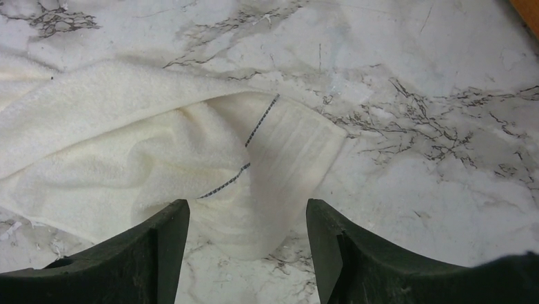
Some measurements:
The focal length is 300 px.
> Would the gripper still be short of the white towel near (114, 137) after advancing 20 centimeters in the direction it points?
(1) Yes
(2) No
2
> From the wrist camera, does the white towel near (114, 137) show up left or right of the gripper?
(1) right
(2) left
2
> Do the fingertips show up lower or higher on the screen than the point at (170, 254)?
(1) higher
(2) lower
1
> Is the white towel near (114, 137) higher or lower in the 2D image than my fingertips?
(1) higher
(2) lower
1
